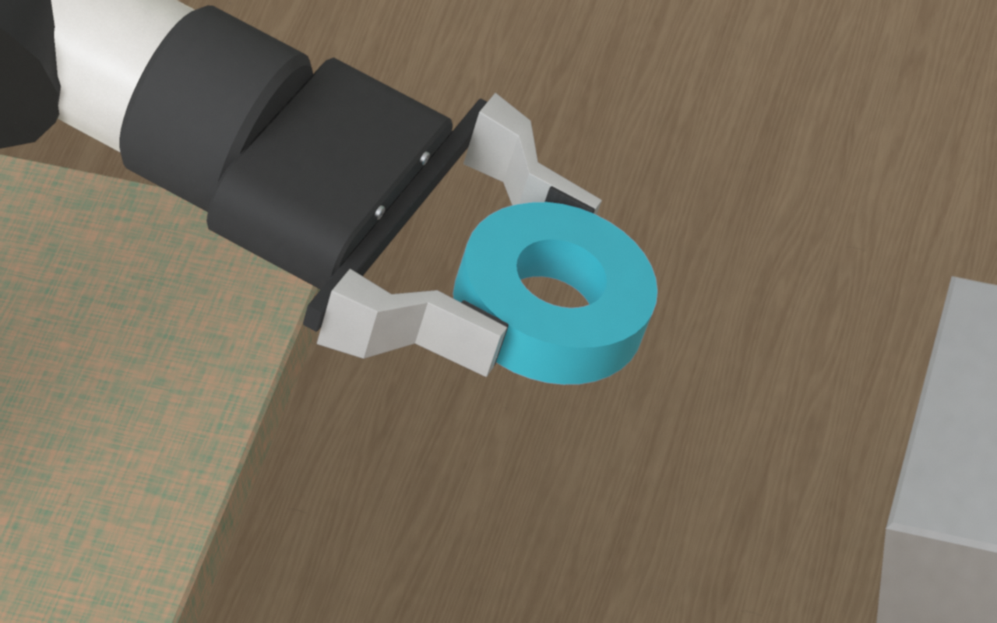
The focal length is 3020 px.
Subtracting the depth of the spot at pixel [553, 335] from that of the spot at pixel [815, 370] gives 1.59 meters.
From the viewpoint of this photo, the spot at pixel [345, 57] is 2.85 meters away.
The camera sees the spot at pixel [525, 596] at a depth of 2.47 meters.
The camera sees the spot at pixel [745, 320] at a depth of 2.64 meters.
The spot at pixel [530, 353] appears at a camera distance of 1.02 meters.
